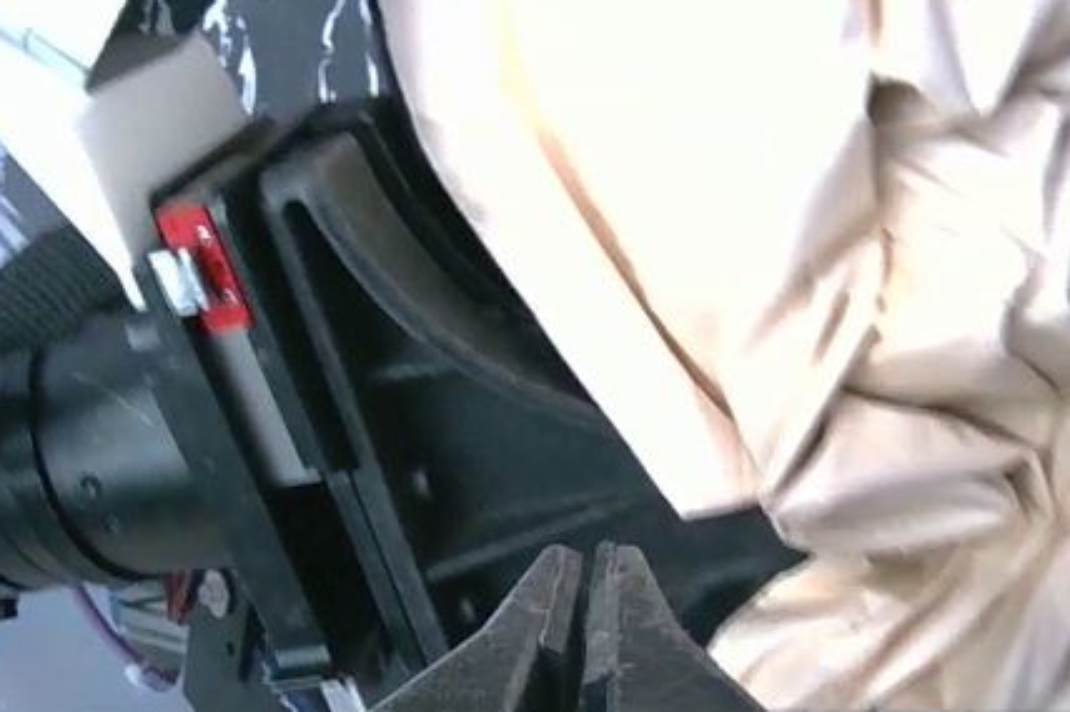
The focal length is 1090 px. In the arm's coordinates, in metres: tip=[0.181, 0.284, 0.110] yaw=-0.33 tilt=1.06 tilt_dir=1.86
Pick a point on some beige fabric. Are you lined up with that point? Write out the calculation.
Beige fabric: at (813, 71)
Going straight down, the gripper lands at: (945, 498)
Offset right in the image ≈ 0.027 m (measured in the arm's xy plane; from this camera angle, the point appears left of the landing spot)
Offset up in the image ≈ 0.064 m
Image right, in the arm's axes = (cos(yaw), sin(yaw)) = (cos(-0.33), sin(-0.33)) = (0.946, -0.324)
Image up, in the arm's axes = (-sin(yaw), cos(yaw)) = (0.324, 0.946)
Move = offset right · image right + offset up · image up = 0.027 · (0.946, -0.324) + 0.064 · (0.324, 0.946) = (0.046, 0.052) m
Goal = tip + move = (0.181, 0.284) + (0.046, 0.052) = (0.227, 0.336) m
Length of the move = √(0.046² + 0.052²) = 0.069 m
Lined up (within 0.02 m)? 0.069 ≥ 0.02, so no
